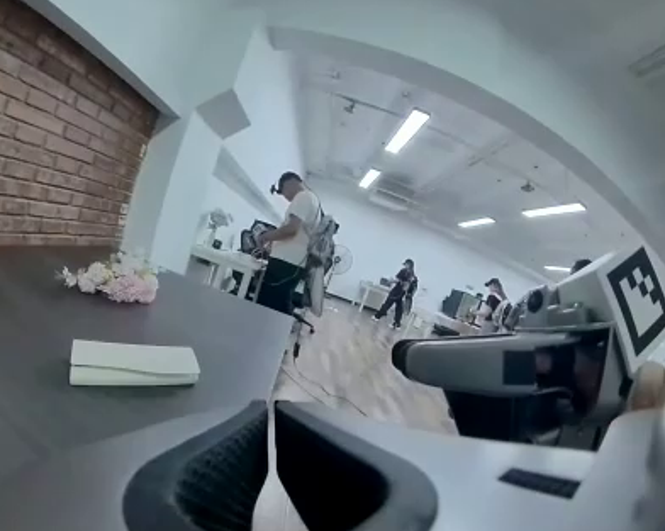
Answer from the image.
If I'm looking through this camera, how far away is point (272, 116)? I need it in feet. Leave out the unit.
7.8
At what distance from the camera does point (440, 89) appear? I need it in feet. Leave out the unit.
4.6
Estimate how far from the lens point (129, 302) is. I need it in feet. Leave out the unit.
1.4
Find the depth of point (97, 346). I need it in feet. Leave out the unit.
0.7
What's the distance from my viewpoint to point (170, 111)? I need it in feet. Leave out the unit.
3.1
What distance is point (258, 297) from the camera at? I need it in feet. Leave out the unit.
6.7
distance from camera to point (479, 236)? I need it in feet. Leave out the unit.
16.7
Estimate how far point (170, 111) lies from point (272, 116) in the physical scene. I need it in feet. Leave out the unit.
5.5
